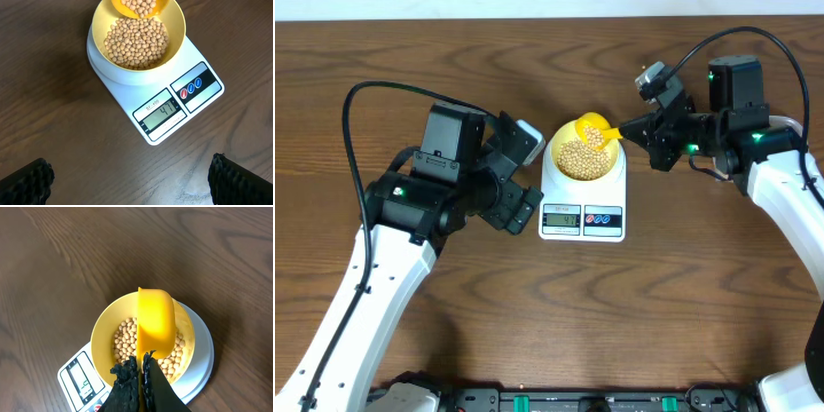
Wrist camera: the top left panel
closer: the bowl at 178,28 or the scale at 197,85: bowl
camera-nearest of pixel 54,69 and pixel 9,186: pixel 9,186
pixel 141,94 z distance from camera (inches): 11.1
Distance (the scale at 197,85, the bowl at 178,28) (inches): 3.6
